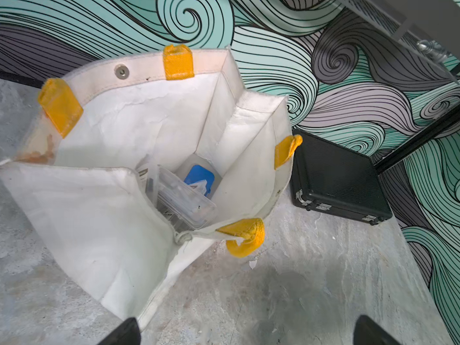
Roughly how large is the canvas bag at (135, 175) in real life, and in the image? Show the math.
True size ≈ 27.9 cm
Edge pixels: (43, 241), (253, 91)
Size in the image = √((253 - 43)² + (241 - 91)²) = 258 px
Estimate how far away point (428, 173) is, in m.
0.709
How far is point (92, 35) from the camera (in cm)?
38.1
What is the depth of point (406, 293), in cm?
58.2
